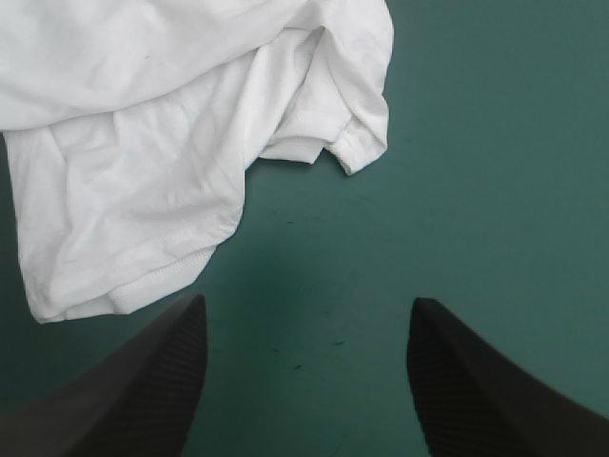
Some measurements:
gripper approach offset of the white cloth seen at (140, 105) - 22 cm
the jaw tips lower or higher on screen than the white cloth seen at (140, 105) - lower
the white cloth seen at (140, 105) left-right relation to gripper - left
